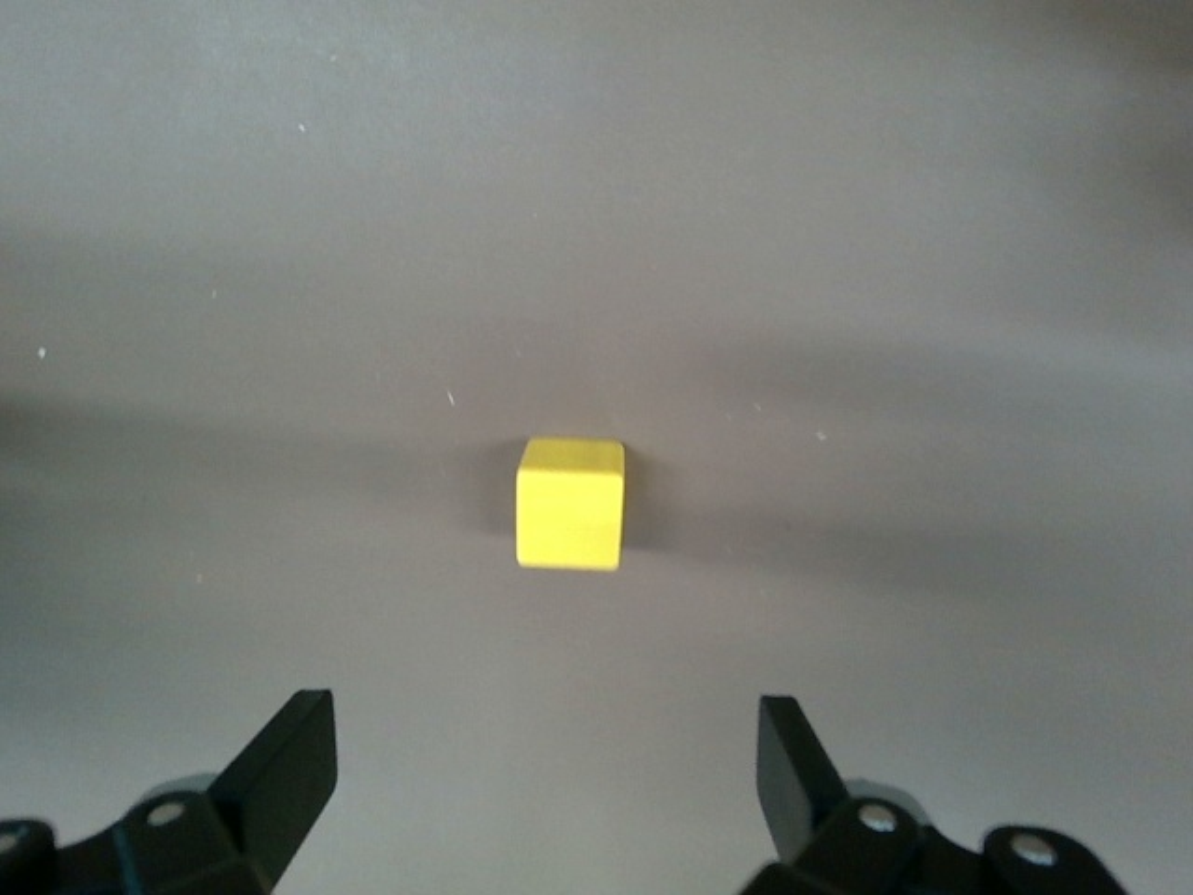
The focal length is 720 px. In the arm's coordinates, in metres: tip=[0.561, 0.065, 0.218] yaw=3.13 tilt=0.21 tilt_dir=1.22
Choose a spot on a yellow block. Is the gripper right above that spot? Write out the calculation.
Yellow block: at (569, 476)
Going straight down, the gripper lands at: (605, 432)
Error right in the image ≈ -0.014 m
Error up in the image ≈ -0.007 m
Image right, in the arm's axes = (cos(yaw), sin(yaw)) = (cos(3.13), sin(3.13)) = (-1.000, 0.012)
Image up, in the arm's axes = (-sin(yaw), cos(yaw)) = (-0.012, -1.000)
Move = error right × image right + error up × image up = -0.014 × (-1.000, 0.012) + (-0.007) × (-0.012, -1.000) = (0.014, 0.007) m
Target = tip + move = (0.561, 0.065) + (0.014, 0.007) = (0.575, 0.072) m
Distance to move = √(0.014² + 0.007²) = 0.016 m
Lined up (within 0.02 m)? 0.016 < 0.02, so yes
